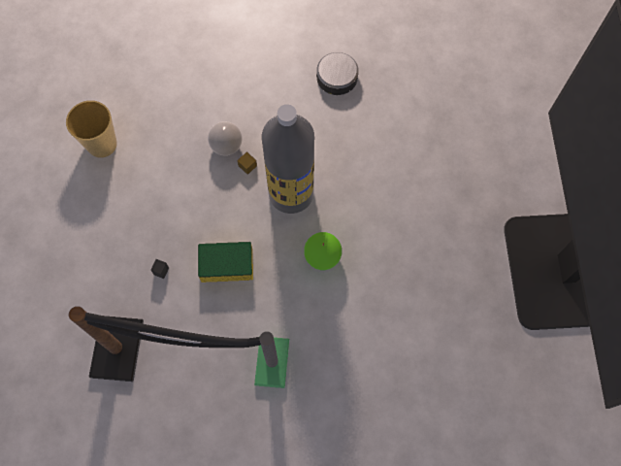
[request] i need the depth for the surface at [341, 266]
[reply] approx. 4.6 feet
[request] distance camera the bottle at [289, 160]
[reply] approx. 4.0 feet
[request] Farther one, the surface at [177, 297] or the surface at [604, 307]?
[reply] the surface at [177, 297]
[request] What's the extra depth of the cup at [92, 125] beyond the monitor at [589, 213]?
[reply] approx. 0.8 feet
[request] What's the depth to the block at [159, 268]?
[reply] approx. 4.5 feet
